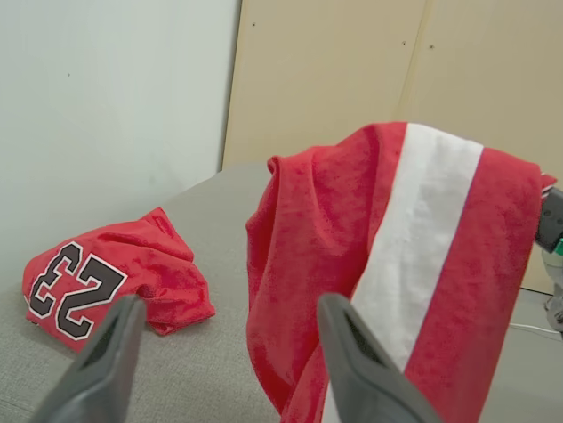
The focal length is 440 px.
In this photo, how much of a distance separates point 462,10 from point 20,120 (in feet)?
4.021

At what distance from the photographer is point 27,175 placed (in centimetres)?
74.8

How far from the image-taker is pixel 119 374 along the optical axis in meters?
0.079

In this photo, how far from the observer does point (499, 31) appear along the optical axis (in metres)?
1.376

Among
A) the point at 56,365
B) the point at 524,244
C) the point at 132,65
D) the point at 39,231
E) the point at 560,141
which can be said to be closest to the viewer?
the point at 524,244

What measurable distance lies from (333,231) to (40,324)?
0.312 meters

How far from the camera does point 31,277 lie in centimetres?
41.6

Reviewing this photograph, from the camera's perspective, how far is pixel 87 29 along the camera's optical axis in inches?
32.79

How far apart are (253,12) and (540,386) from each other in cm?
131.2

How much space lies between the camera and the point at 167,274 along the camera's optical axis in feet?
1.403

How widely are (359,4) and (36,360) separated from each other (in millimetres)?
1355

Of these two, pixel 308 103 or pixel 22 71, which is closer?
pixel 22 71

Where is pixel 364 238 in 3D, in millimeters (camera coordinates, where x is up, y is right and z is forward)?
(-14, 42, 228)

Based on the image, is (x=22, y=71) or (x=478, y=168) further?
(x=22, y=71)

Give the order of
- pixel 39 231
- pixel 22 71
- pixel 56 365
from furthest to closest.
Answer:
pixel 39 231 > pixel 22 71 > pixel 56 365

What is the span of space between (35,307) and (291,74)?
1.244 m

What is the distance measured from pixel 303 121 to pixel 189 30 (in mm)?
477

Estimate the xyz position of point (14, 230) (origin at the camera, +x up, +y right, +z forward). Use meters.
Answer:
(-0.029, -0.486, 0.738)

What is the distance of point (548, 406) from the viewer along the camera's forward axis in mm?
996

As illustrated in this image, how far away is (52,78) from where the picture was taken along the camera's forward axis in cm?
76.7

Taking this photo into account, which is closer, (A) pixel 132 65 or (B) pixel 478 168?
(B) pixel 478 168

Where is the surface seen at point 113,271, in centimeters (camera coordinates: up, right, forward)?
(-5.4, -15.5, 38.4)

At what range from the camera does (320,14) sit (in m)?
1.422
